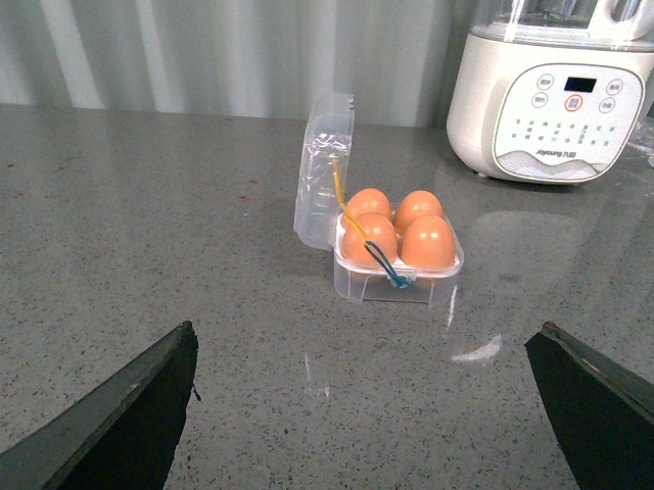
How far off is the box near (x=399, y=281) from the hand's fingertips?
A: 40.4 centimeters
B: 19.9 centimeters
C: 28.3 centimeters
D: 13.9 centimeters
Answer: B: 19.9 centimeters
